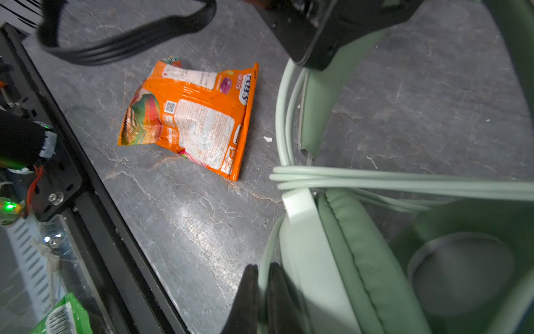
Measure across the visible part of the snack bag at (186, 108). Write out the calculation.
Physical size: about 13.5 cm
Endpoints: (133, 97), (248, 122)
Apparent size = sqrt((248 - 133)^2 + (122 - 97)^2) = 118 px
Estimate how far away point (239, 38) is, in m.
0.271
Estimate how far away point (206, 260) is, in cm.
19.9
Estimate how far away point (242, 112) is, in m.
0.213
